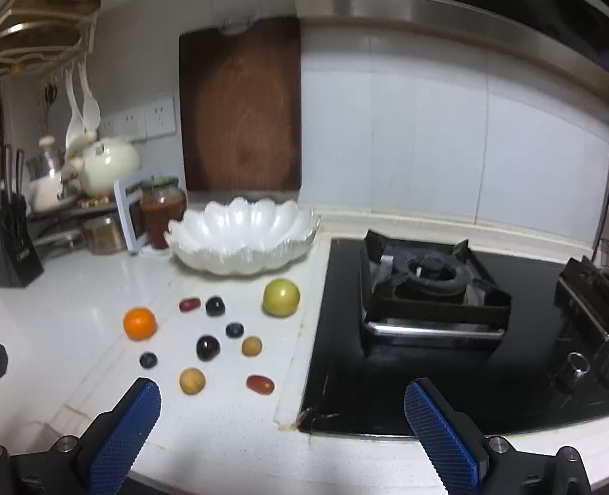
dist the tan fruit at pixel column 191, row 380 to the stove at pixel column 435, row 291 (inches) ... 12.3
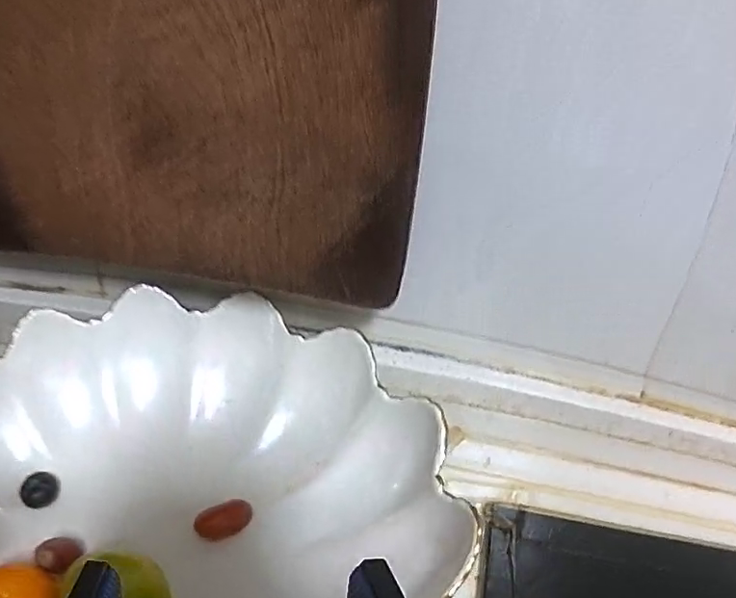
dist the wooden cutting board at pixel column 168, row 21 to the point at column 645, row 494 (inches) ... 14.1
